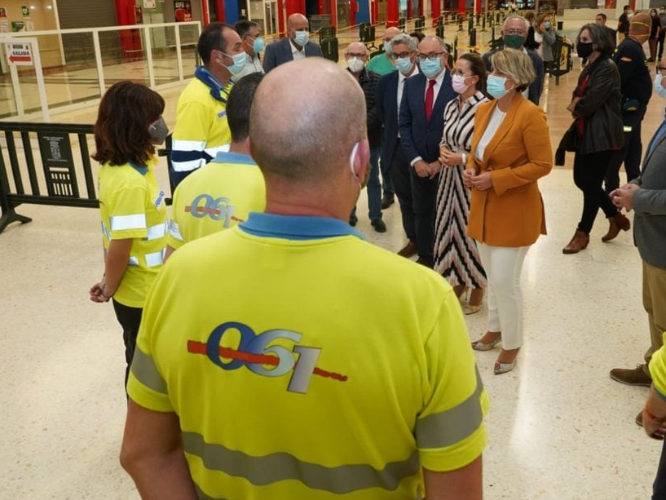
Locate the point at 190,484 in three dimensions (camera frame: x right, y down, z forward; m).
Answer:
(-0.28, 0.46, 1.24)

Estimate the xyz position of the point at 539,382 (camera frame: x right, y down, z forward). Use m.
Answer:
(1.11, 0.71, 3.22)

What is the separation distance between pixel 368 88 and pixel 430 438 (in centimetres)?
463

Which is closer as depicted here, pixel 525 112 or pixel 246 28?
pixel 525 112

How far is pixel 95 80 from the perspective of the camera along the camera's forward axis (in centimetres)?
1213

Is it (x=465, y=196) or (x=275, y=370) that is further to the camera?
(x=465, y=196)

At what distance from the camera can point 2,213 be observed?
20.1 feet

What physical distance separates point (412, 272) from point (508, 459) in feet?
6.71

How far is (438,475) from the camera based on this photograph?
3.40 ft

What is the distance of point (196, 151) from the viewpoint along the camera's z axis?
10.8 feet

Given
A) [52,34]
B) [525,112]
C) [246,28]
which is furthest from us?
[52,34]

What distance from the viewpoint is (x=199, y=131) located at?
3.30 metres

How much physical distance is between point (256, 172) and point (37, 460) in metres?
1.84

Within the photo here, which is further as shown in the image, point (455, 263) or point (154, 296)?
point (455, 263)

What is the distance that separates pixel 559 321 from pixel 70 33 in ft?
35.9

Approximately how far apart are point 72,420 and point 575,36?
2358cm

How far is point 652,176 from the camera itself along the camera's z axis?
2681 millimetres

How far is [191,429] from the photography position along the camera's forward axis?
1.16m

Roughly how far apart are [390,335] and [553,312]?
3.28 metres

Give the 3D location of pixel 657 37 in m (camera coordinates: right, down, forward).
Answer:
(9.33, -6.09, 16.57)

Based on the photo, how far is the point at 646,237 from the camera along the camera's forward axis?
280cm

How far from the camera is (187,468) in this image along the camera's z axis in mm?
1258

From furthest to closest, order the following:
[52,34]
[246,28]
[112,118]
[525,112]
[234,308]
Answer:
[52,34] > [246,28] > [525,112] > [112,118] > [234,308]
